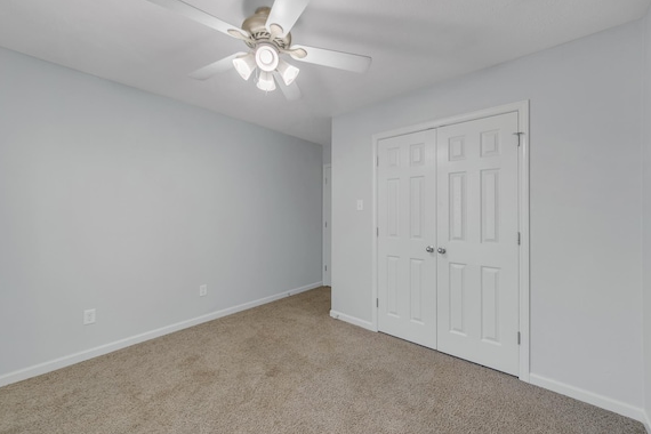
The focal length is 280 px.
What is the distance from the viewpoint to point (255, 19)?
4.79 ft

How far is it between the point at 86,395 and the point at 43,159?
174 cm

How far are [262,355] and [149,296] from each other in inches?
50.6

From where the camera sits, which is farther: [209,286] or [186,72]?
[209,286]

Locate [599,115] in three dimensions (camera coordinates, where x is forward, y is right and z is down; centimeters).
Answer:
(168, 171, -63)

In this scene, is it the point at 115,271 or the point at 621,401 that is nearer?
the point at 621,401

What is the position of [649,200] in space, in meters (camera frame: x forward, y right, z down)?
(1.45, 1.76, -0.09)

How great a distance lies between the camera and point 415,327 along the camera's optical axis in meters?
2.60

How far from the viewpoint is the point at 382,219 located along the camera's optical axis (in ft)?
9.31

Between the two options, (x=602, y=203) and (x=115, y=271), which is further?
(x=115, y=271)

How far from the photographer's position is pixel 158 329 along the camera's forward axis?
2859mm

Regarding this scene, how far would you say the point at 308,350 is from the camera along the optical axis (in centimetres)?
252

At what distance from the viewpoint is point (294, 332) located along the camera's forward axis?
2.88 m

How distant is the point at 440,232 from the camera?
2412 mm

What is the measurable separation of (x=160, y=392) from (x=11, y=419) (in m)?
0.75

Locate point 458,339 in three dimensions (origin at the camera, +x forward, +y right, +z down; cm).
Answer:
(231, 111, 102)

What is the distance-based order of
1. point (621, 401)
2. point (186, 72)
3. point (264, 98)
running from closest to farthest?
point (621, 401) → point (186, 72) → point (264, 98)

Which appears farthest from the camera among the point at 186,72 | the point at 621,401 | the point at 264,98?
the point at 264,98

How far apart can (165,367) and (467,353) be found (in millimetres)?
2415

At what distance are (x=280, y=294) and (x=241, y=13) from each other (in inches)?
129

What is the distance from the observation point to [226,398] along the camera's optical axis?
1894 millimetres

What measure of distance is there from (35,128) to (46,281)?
1.16 m

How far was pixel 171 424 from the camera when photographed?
167cm
